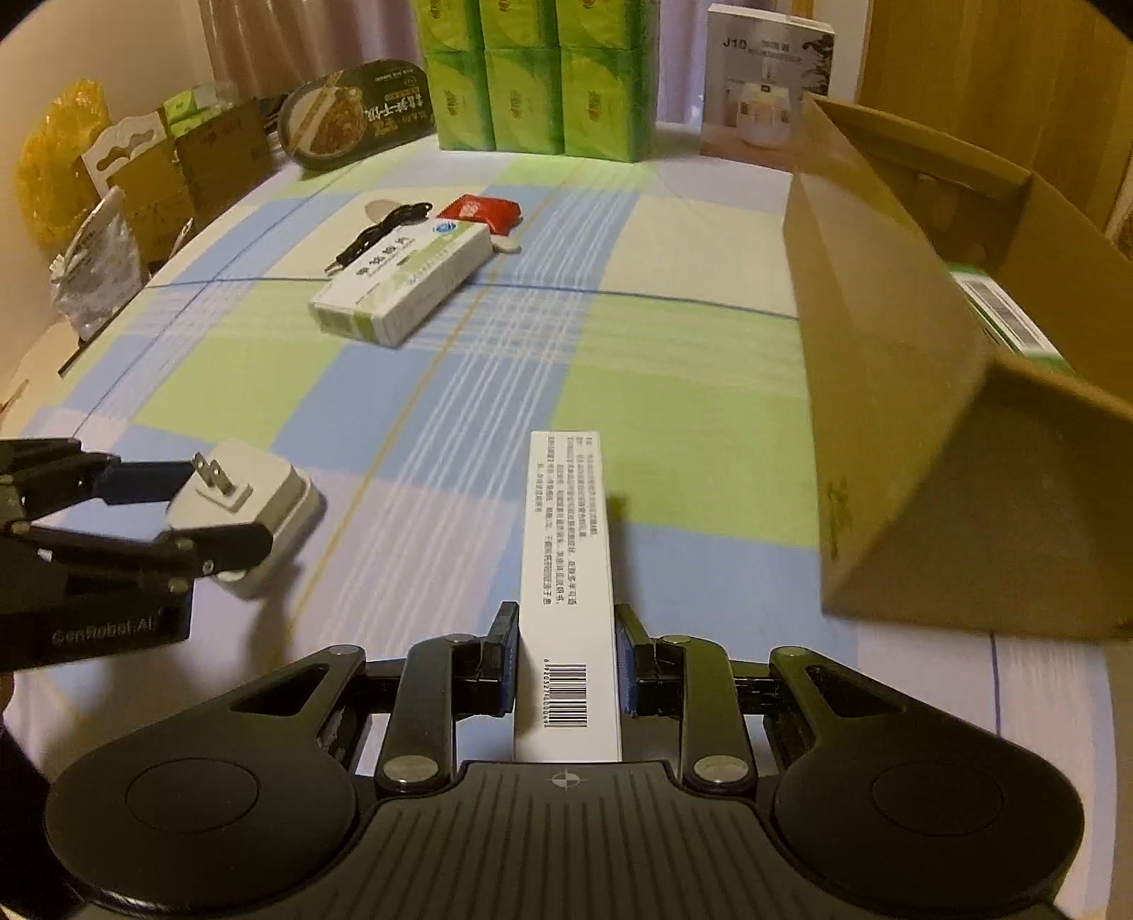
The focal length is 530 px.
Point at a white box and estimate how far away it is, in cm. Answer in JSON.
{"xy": [568, 713], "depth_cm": 11.0}
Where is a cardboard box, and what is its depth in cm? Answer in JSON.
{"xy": [977, 483], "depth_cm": 11.3}
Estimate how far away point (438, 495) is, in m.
0.231
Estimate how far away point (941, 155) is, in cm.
26.2
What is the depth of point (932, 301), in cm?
11.2
